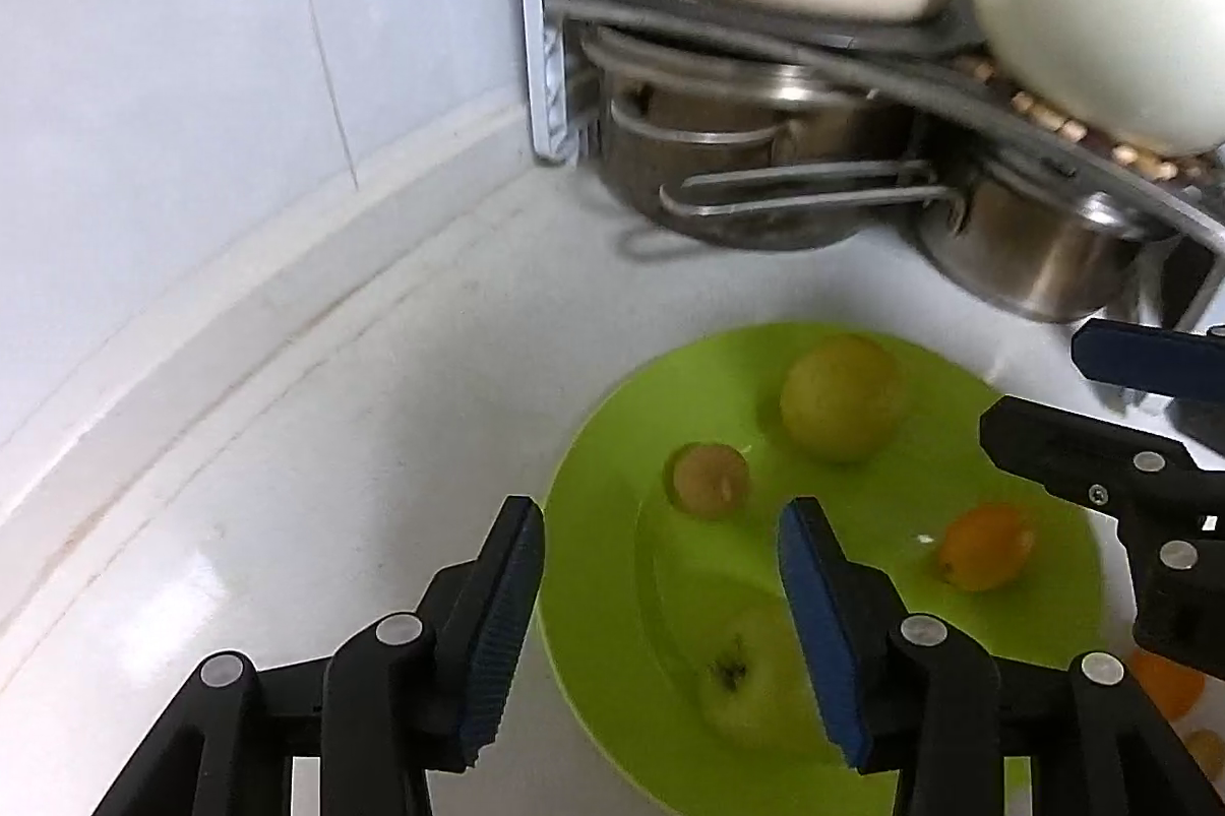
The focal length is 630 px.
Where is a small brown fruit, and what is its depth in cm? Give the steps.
Pixel: (707, 478)
Edge pixels: (706, 442), (706, 520)
Apparent size = 520 − 442 = 78 px
Physical size ≈ 2.8 cm
Distance = focal length × physical size ÷ apparent size = 630 × 2.8 ÷ 78 = 22.6 cm
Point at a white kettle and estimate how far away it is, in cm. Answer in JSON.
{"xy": [1126, 10], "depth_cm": 15.9}
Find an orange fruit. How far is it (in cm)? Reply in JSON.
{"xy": [986, 546], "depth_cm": 19.3}
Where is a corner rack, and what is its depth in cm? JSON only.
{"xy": [557, 51], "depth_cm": 33.5}
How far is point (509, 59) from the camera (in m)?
0.36
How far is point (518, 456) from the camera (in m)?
0.26
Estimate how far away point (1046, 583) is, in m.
0.20
